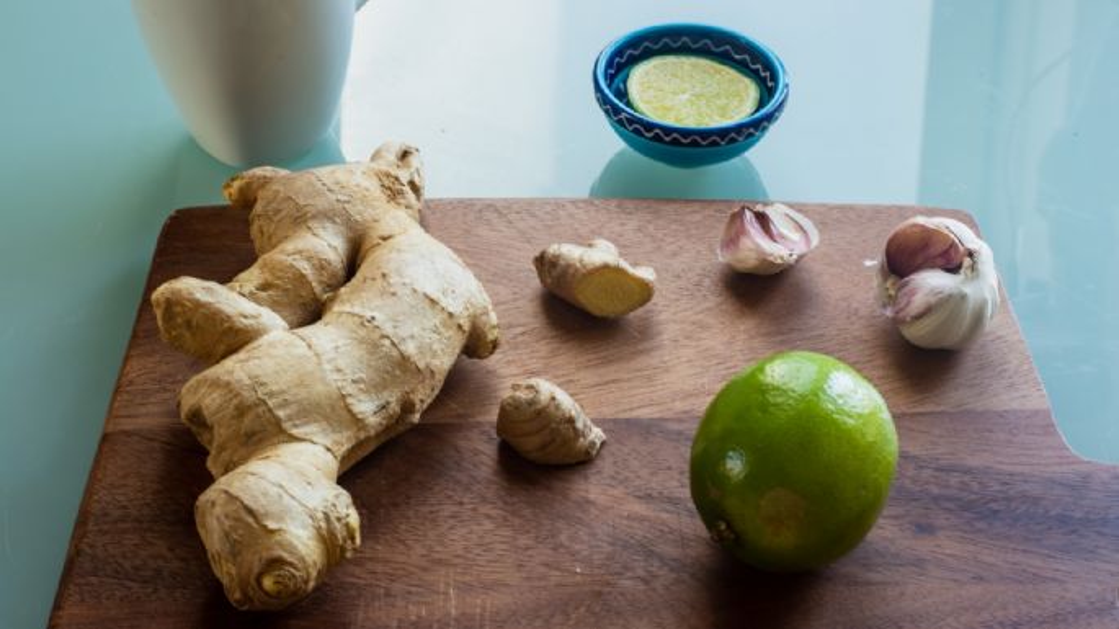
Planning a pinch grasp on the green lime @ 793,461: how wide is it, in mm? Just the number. 55
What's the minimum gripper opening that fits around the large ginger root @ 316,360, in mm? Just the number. 85
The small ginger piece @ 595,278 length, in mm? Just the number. 40
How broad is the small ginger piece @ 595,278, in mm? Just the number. 23
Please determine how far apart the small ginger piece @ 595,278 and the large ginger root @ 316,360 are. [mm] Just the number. 102
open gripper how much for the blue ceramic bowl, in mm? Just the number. 69
